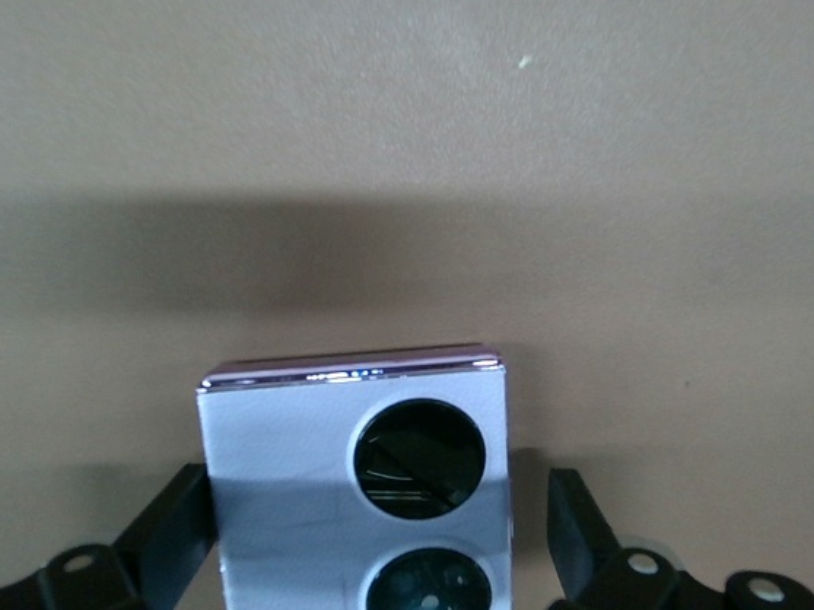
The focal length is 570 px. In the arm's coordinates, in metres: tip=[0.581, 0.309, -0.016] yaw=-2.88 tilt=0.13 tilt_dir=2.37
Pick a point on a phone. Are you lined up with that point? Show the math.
Phone: pixel (291, 464)
Spot straight below the gripper: (383, 479)
Error right in the image ≈ -0.022 m
Error up in the image ≈ 0.019 m
Image right, in the arm's axes = (cos(yaw), sin(yaw)) = (cos(-2.88), sin(-2.88)) = (-0.966, -0.259)
Image up, in the arm's axes = (-sin(yaw), cos(yaw)) = (0.259, -0.966)
Move = error right × image right + error up × image up = -0.022 × (-0.966, -0.259) + 0.019 × (0.259, -0.966) = (0.026, -0.013) m
Target = tip + move = (0.581, 0.309) + (0.026, -0.013) = (0.607, 0.296) m
Length of the move = √(0.026² + (-0.013)²) = 0.029 m
Lined up (within 0.02 m)? 0.029 ≥ 0.02, so no
